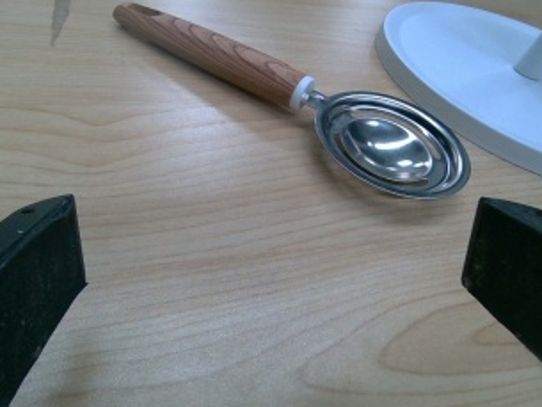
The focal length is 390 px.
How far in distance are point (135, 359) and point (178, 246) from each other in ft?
0.132

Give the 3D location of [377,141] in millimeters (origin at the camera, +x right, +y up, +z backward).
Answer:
(48, 28, -181)

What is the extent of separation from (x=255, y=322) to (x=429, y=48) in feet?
0.774

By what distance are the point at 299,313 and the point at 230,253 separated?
31 millimetres

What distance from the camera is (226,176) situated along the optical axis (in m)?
0.160

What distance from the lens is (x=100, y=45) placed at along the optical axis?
7.85 inches

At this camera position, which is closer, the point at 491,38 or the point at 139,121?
the point at 139,121

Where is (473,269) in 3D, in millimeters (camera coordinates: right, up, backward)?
(47, -15, -94)

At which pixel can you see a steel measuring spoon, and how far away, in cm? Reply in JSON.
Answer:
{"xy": [391, 144], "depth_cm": 18.3}

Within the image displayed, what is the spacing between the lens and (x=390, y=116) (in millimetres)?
200

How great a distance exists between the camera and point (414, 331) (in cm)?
13.5

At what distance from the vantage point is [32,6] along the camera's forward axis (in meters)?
0.208

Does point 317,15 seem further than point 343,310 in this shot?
Yes

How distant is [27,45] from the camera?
0.183 meters

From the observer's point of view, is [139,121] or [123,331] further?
[139,121]

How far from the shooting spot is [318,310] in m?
0.130

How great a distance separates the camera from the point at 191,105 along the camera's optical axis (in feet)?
0.604

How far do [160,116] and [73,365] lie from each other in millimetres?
112
